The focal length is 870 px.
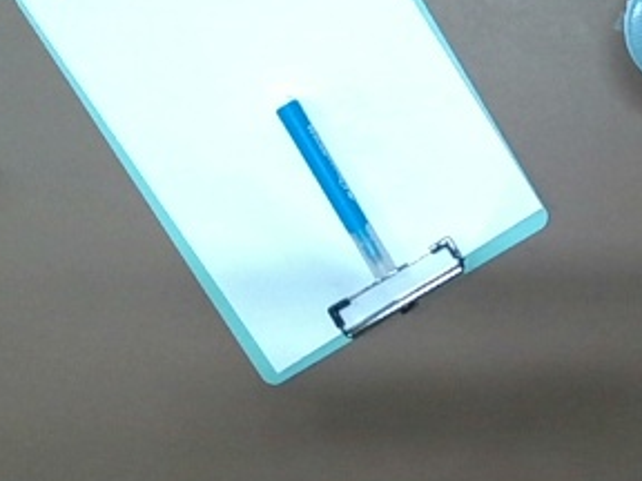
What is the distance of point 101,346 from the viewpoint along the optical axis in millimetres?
603

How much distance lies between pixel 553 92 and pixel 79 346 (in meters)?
0.361

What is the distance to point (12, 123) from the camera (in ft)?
1.934

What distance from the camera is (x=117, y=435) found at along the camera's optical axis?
611 mm

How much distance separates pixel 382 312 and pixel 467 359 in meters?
0.066

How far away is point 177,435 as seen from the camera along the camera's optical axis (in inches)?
23.83

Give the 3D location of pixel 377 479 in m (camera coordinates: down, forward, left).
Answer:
(0.166, 0.593, -0.040)

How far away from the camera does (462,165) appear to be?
55.5 centimetres

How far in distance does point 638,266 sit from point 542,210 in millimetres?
74

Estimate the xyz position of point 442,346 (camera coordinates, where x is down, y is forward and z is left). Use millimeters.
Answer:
(71, 575, -82)

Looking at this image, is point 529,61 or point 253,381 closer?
point 529,61

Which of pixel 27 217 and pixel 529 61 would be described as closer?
pixel 529 61

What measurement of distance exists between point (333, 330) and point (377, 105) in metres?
0.152

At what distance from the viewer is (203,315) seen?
592 mm

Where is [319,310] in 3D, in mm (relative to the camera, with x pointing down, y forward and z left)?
(47, 579, 0)

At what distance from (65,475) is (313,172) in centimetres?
28.0

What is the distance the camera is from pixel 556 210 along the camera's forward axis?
554 millimetres

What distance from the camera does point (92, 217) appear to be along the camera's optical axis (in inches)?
23.30

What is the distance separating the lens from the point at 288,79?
56.2 centimetres

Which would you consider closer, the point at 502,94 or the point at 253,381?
the point at 502,94

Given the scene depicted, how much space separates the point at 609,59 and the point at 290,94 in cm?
20.5
